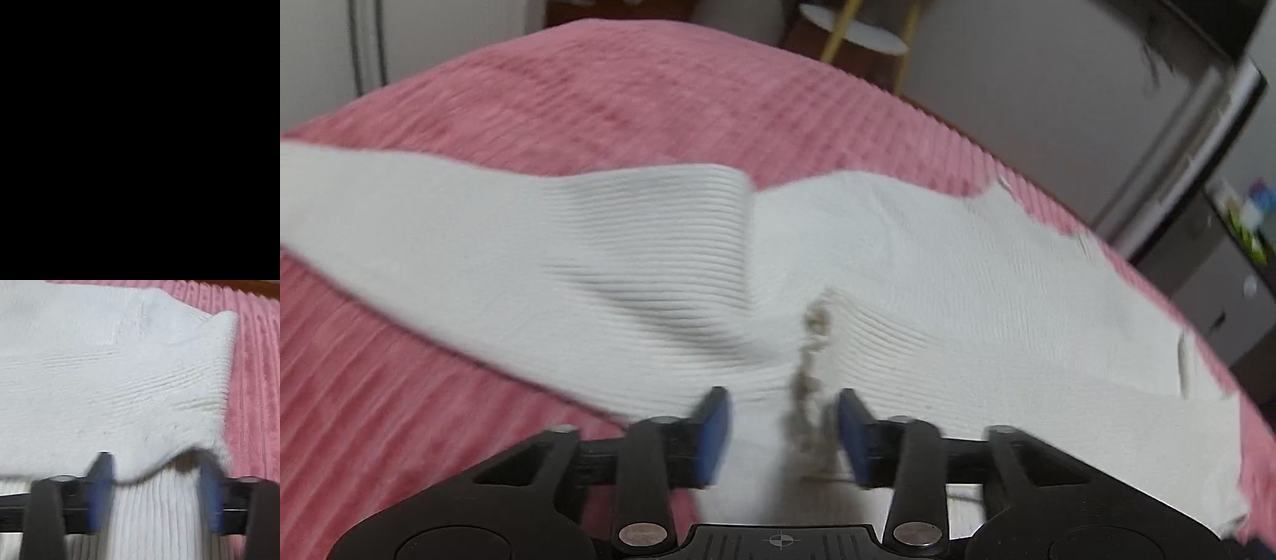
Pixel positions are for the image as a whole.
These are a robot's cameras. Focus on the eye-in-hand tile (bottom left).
If you measured straight from point (111, 346) to point (122, 458) with a ruler, what would you get? A rough figure will do.
=> about 4 inches
At what distance from the camera does point (36, 453) appear? A rough figure will do.
=> about 8 inches
Tell me how far it is between point (170, 551) and point (127, 310). A rough figure will do.
=> about 8 inches
i need the depth for point (127, 310)
A rough figure will do.
=> about 12 inches
Which of the two, point (170, 551) or point (122, 458), is further from the camera?
=> point (122, 458)
Between point (89, 431) and point (148, 303), how far is it? A rough figure will do.
=> about 6 inches
Tell me the distance from the viewpoint to point (111, 346). A rough figure will do.
=> about 10 inches
